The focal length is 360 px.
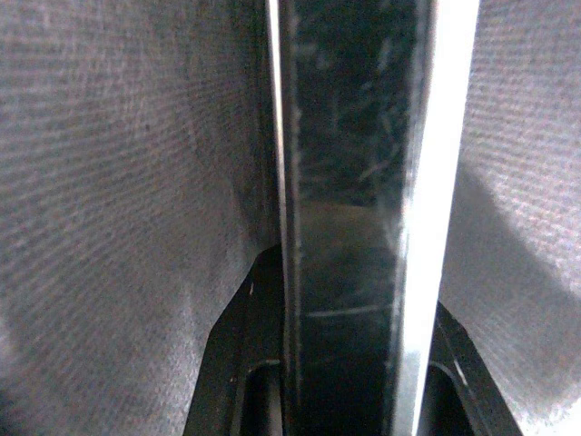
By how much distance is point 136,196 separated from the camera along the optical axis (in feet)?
0.234

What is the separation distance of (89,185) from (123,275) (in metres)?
0.019

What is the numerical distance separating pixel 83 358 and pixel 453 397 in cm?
6.7

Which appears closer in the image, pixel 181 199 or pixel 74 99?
pixel 74 99

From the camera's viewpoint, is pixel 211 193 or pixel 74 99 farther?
pixel 211 193

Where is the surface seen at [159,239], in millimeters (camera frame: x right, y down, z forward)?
(-29, 5, 78)

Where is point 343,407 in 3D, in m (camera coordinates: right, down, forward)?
(0.008, 0.030, 0.055)

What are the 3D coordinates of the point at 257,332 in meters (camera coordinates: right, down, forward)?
(-0.006, 0.020, 0.062)

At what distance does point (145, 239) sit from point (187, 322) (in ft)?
0.092

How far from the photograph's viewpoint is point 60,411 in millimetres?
66

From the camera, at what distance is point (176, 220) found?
0.268 feet

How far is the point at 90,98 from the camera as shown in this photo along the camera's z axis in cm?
6.1

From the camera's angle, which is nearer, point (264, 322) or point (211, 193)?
point (264, 322)

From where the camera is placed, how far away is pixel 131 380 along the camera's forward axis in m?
0.078

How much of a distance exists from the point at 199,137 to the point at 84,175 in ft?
0.095

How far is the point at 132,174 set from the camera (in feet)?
0.229

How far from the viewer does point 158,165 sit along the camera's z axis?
75 mm

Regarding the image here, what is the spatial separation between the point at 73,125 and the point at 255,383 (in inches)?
2.09

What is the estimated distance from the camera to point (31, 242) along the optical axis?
5.8 centimetres

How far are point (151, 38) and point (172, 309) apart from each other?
59mm

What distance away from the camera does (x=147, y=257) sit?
76 mm
